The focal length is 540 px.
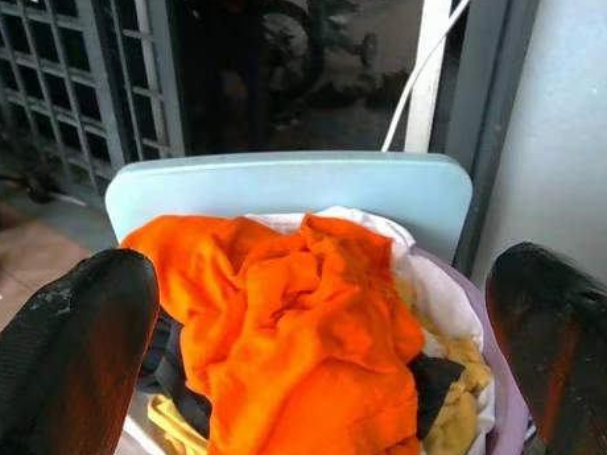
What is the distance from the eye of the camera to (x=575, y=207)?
872 millimetres

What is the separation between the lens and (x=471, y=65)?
810 mm

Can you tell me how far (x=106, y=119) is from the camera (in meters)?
1.384

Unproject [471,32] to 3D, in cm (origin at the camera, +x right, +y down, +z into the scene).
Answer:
(24.3, -28.2, 78.8)

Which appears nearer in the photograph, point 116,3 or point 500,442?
point 500,442

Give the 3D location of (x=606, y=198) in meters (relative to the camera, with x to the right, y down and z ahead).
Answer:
(0.469, -0.045, 0.840)

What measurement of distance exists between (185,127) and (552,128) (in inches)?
31.54

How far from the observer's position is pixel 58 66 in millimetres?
1443

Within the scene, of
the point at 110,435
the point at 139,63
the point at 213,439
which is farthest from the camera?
the point at 139,63

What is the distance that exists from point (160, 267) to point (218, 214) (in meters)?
0.167

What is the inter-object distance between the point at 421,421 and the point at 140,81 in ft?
3.960

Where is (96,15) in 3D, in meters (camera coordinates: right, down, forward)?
(-0.472, -0.485, 1.234)

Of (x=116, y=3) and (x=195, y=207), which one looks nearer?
(x=195, y=207)

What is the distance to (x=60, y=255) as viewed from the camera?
1.475m

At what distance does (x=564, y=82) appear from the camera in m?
0.806

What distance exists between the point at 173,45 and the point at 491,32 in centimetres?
68.8

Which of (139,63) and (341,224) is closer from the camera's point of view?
(341,224)

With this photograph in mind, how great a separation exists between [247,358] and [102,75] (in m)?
1.187

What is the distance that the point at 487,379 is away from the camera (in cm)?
41.2

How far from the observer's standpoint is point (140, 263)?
0.098 m

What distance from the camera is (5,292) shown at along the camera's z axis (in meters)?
1.359

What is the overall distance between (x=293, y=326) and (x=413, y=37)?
84.5 cm

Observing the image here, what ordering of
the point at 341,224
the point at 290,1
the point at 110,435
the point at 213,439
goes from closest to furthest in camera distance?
the point at 110,435 < the point at 213,439 < the point at 341,224 < the point at 290,1
